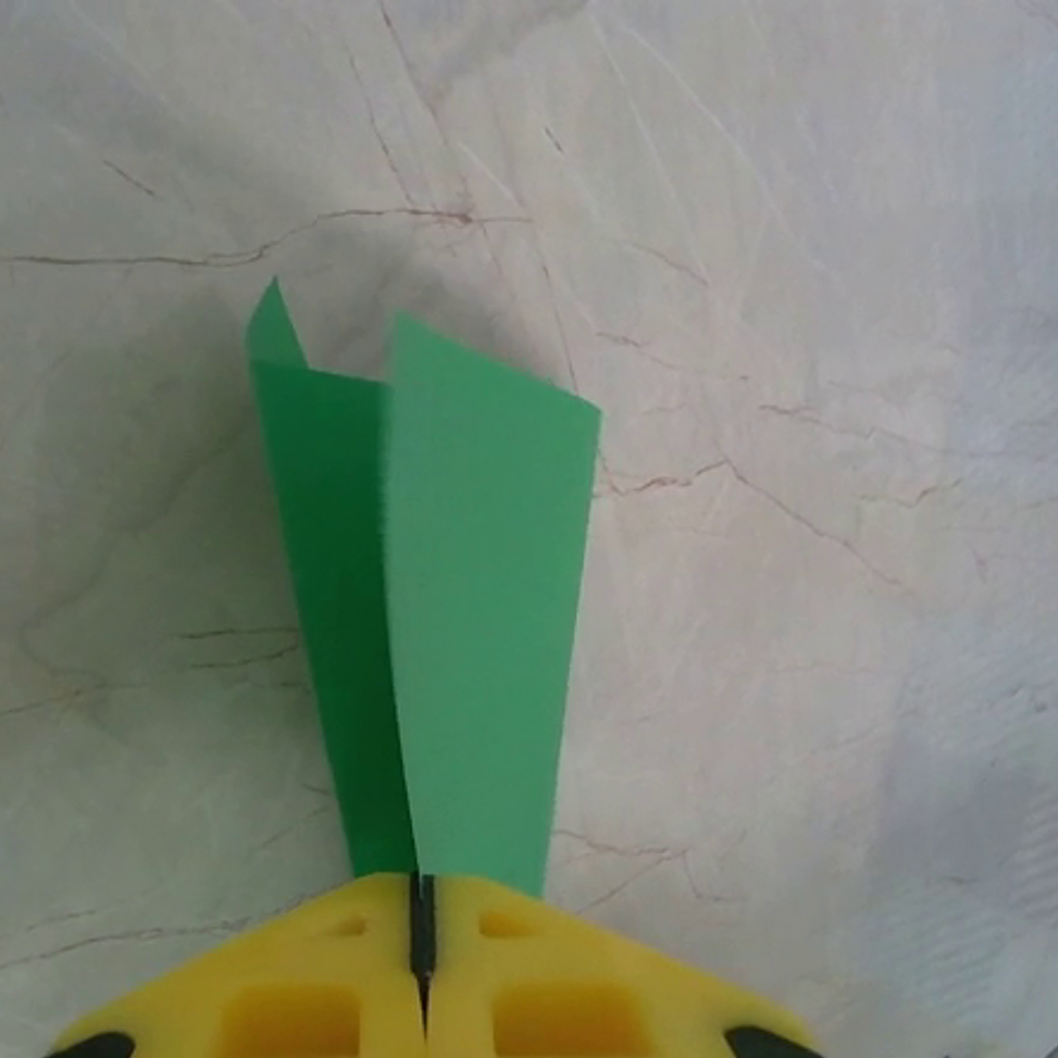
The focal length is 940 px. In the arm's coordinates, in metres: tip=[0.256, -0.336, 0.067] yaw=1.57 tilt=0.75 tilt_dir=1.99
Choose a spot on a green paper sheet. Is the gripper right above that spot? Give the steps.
Green paper sheet: pixel (470, 620)
Where the gripper would land: (193, 784)
Gap right in the picture: about 0.046 m
Gap up in the picture: about 0.018 m
Picture right, in the arm's axes = (cos(yaw), sin(yaw)) = (cos(1.57), sin(1.57)) = (0.001, 1.000)
Picture up, in the arm's axes = (-sin(yaw), cos(yaw)) = (-1.000, 0.001)
Move = gap right * picture right + gap up * picture up = 0.046 * (0.001, 1.000) + 0.018 * (-1.000, 0.001) = (-0.018, 0.046) m
New position = tip + move = (0.256, -0.336) + (-0.018, 0.046) = (0.238, -0.290) m
Length of the move = sqrt((-0.018)^2 + 0.046^2) = 0.049 m
Lined up (within 0.02 m)? 0.049 >= 0.02, so no
